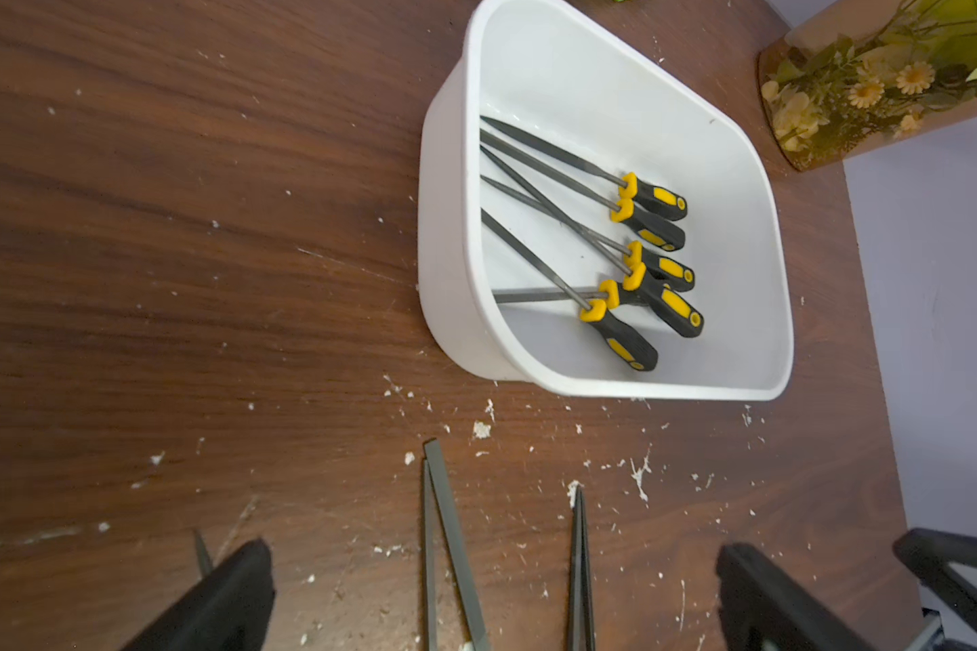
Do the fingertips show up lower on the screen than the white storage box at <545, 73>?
yep
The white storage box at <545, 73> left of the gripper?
nope
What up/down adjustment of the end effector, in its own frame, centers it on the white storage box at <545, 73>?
up: 8 centimeters
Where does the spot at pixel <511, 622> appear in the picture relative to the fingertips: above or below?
below
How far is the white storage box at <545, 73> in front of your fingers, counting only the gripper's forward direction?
20 centimeters
